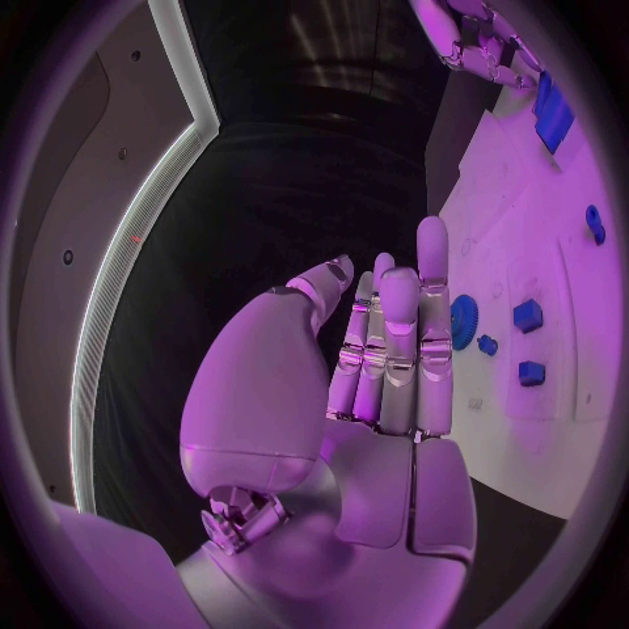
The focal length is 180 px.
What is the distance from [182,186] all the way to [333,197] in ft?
4.018

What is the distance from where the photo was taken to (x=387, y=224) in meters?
0.745

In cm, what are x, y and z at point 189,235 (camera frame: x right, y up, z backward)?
(-76.7, 38.9, -87.7)

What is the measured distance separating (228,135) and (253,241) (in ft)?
3.716

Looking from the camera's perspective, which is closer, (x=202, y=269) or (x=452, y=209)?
(x=452, y=209)

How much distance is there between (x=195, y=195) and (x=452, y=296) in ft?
4.720

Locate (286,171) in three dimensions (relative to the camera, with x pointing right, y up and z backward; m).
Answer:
(-0.175, 0.667, -0.896)

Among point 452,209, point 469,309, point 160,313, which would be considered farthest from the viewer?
point 160,313

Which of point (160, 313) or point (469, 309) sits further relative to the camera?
point (160, 313)

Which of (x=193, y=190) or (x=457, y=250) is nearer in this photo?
(x=457, y=250)

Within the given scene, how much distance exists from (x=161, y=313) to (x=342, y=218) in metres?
1.032

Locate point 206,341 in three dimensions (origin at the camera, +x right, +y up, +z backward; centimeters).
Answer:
(-46.9, -8.7, -67.5)

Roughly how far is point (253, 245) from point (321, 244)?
1.055 feet

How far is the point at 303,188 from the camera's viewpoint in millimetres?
846

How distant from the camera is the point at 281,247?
2.529ft

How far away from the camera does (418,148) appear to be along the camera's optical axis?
0.868 m

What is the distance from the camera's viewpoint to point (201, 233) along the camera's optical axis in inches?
33.96

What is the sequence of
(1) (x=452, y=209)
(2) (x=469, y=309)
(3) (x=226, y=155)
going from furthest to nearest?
(3) (x=226, y=155) > (1) (x=452, y=209) > (2) (x=469, y=309)

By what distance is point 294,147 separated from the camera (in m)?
0.951

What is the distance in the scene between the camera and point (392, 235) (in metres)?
0.730

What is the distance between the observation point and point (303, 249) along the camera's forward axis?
755 mm

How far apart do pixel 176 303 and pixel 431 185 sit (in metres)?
1.148

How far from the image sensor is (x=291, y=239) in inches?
30.48
